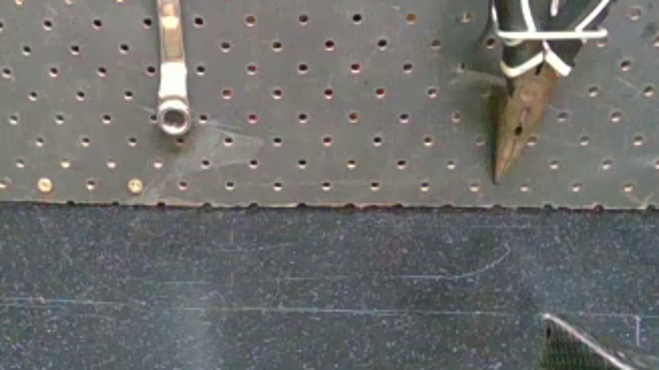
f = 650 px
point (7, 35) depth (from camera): 30.9 cm
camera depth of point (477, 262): 34.4 cm
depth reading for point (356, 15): 32.2 cm
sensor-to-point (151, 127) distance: 34.1 cm
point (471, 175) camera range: 36.8 cm
